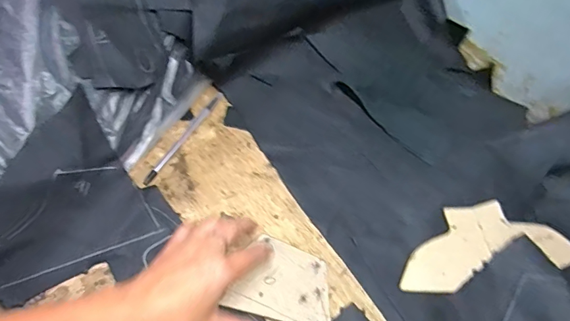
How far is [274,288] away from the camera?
15.68 inches

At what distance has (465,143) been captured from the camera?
52.2 centimetres

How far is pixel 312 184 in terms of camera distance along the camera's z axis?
1.565 ft

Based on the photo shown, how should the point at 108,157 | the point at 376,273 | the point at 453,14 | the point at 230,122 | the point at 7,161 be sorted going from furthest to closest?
the point at 453,14
the point at 230,122
the point at 376,273
the point at 108,157
the point at 7,161

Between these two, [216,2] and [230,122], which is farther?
[230,122]

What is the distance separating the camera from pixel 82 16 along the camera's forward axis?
15.61 inches

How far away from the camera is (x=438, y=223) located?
1.546 ft

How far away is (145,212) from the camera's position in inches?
15.59

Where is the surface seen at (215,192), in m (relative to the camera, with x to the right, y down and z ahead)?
(-0.073, 0.034, 0.443)

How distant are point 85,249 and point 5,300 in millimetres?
76

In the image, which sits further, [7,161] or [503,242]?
[503,242]

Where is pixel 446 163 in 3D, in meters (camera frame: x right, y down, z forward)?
(0.172, 0.005, 0.508)

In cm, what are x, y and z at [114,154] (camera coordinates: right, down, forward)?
(-16.3, -0.6, 39.5)

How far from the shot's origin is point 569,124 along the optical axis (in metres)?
0.513

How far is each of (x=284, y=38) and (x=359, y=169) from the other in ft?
0.579

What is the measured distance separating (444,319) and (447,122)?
22.7cm

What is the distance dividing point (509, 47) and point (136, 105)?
452 millimetres

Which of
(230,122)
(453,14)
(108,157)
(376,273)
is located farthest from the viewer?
(453,14)

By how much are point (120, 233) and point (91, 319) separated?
0.358 ft

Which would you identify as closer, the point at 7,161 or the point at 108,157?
the point at 7,161

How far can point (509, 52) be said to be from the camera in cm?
58.9

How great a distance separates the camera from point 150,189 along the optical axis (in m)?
0.418

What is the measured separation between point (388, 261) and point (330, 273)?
0.197 ft
